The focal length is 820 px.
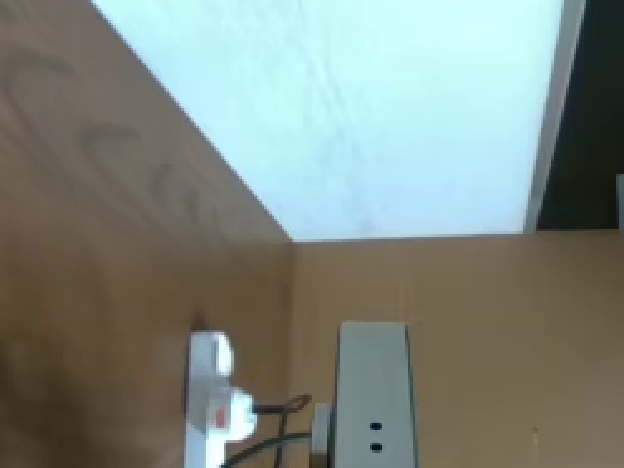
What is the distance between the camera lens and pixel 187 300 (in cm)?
83.7

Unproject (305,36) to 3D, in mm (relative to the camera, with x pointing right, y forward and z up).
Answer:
(-4, 689, 164)

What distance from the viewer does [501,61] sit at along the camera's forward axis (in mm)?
722

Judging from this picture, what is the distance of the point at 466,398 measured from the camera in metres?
1.174

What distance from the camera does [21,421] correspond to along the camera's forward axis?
1.724 ft

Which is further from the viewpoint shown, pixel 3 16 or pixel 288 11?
pixel 288 11

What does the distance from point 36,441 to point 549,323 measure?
830mm

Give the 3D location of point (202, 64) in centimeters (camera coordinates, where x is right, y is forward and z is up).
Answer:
(-9.5, 74.5, 15.1)

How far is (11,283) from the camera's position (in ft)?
1.712

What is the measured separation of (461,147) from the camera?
0.919 metres

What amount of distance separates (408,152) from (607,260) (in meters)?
0.437

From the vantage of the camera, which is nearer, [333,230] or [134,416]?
[134,416]

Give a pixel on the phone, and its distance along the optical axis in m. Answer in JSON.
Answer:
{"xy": [371, 461], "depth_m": 0.089}

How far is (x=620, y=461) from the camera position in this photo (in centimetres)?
109.3

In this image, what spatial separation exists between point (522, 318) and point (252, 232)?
16.65 inches

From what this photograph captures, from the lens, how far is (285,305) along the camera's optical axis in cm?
125.4

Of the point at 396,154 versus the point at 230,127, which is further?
the point at 396,154

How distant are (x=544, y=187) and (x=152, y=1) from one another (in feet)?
1.959
